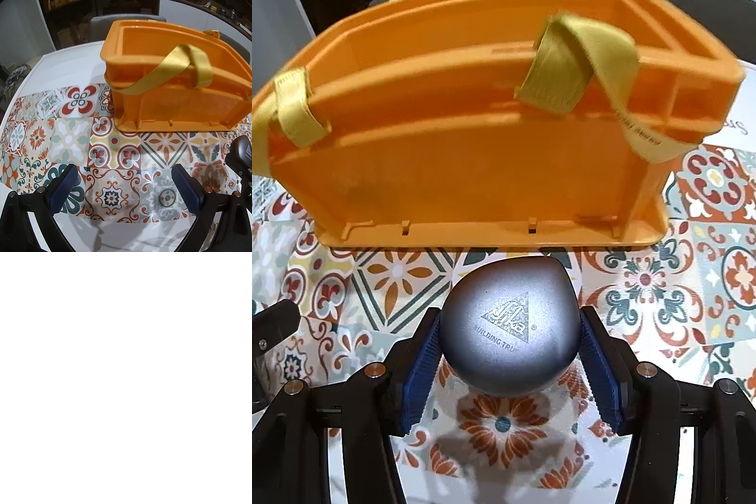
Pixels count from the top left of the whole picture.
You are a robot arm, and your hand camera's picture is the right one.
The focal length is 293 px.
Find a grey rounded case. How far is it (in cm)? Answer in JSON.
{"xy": [510, 331], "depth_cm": 9.6}
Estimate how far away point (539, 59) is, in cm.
8.0
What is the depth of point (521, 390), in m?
0.093
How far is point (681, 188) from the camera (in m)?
0.222
